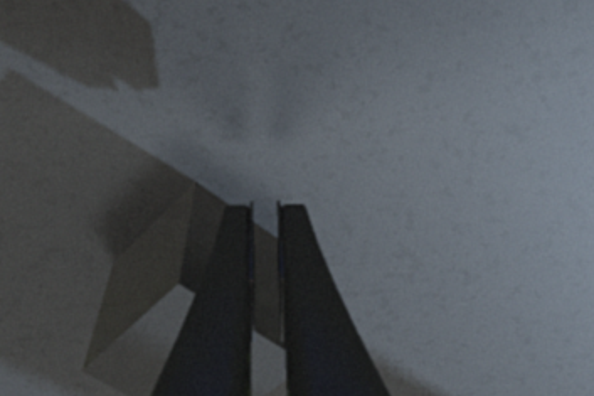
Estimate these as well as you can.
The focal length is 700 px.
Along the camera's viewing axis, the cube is 5.7 in out.
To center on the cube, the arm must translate left.
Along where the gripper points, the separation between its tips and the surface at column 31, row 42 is 1.2 in.
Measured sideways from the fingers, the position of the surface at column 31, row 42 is 2.0 in to the left.
